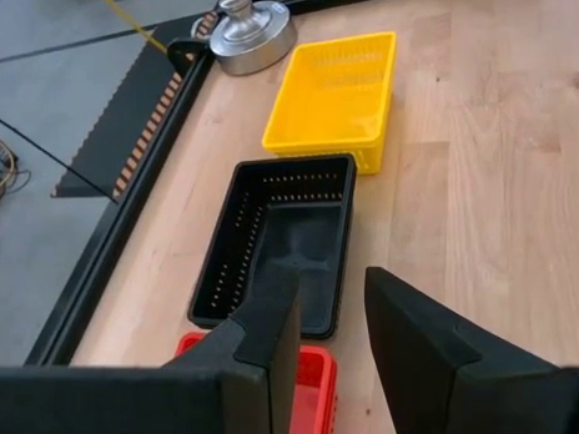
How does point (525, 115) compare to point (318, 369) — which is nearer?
point (318, 369)

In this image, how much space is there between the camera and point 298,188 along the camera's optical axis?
0.387 metres

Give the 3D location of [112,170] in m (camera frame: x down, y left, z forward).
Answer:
(-0.230, 0.867, 1.999)

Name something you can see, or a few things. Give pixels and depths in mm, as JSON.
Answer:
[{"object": "black basket", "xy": [282, 241], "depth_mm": 395}]

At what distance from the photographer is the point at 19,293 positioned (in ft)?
5.850

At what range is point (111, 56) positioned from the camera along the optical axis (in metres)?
2.739

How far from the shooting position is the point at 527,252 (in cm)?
31.4

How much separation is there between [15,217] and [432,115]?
2327mm

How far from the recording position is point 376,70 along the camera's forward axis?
445mm

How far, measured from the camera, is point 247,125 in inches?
20.44

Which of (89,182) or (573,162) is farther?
(89,182)

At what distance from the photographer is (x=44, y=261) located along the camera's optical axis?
1.845 m

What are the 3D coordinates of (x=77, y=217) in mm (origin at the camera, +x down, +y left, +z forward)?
(3, 1010, 1941)

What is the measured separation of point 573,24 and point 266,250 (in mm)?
408

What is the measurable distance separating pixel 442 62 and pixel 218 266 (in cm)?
34.3

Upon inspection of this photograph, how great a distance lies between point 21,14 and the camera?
12.999ft

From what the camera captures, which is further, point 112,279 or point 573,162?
point 112,279

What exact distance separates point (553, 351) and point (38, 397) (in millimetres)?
321
